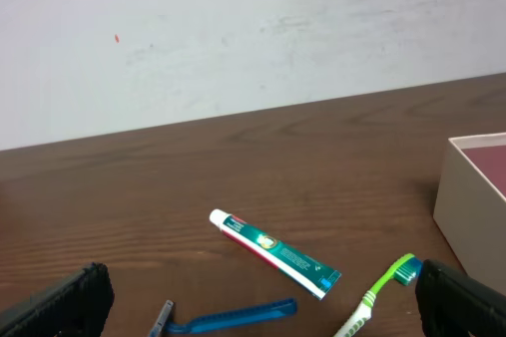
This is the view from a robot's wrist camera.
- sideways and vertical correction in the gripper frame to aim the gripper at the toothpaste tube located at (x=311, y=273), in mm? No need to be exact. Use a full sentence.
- Move the gripper 48 millimeters to the right and 134 millimeters down.
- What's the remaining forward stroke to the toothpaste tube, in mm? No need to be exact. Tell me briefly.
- Still 137 millimeters.
